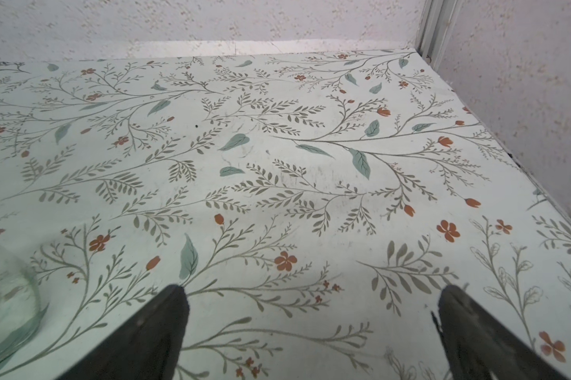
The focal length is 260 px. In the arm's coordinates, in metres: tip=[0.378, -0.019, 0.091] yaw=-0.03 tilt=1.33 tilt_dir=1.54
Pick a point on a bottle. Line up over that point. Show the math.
Bottle: pixel (6, 307)
Going straight down, the gripper lands at: (313, 366)
Gap right in the image ≈ -0.190 m
Gap up in the image ≈ 0.024 m
Image right, in the arm's axes = (cos(yaw), sin(yaw)) = (cos(-0.03), sin(-0.03)) = (1.000, -0.030)
Image up, in the arm's axes = (-sin(yaw), cos(yaw)) = (0.030, 1.000)
Move = gap right × image right + gap up × image up = -0.190 × (1.000, -0.030) + 0.024 × (0.030, 1.000) = (-0.189, 0.030) m
Target = tip + move = (0.378, -0.019) + (-0.189, 0.030) = (0.189, 0.011) m
Distance to move = √((-0.189)² + 0.030²) = 0.191 m
Already lined up (within 0.02 m)? 0.191 ≥ 0.02, so no
